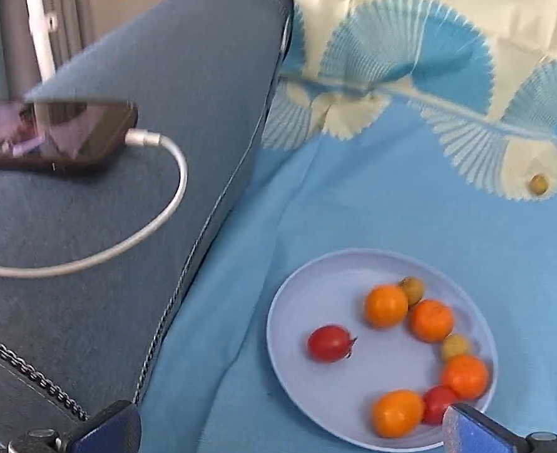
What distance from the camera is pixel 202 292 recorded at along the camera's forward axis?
0.378 meters

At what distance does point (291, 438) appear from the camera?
0.298 metres

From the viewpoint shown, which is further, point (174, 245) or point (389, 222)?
point (389, 222)

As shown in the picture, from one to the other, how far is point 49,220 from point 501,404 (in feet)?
1.189

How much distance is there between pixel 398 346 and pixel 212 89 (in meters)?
0.284

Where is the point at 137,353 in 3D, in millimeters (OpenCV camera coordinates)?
(-93, 81, 286)

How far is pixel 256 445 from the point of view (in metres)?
0.292

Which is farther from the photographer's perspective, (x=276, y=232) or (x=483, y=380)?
(x=276, y=232)

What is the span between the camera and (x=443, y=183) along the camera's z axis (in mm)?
532

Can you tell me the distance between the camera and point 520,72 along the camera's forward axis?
591mm

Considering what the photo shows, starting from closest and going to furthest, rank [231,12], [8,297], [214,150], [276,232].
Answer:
1. [8,297]
2. [214,150]
3. [276,232]
4. [231,12]

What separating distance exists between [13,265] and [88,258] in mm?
42

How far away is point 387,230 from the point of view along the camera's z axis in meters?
0.473

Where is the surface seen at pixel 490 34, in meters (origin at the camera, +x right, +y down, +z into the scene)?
(0.294, -0.285, 0.577)

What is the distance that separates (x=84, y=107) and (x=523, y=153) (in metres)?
0.555

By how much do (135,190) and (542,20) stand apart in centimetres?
61.3

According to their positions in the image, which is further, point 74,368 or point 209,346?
point 209,346

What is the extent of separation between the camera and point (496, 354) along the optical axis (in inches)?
13.48

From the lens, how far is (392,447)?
0.285m

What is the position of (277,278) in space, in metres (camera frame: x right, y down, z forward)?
(-0.001, 0.046, 0.415)

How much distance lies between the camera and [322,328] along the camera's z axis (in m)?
0.351

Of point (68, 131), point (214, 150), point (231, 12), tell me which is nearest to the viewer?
point (68, 131)

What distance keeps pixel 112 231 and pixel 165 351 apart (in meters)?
0.121
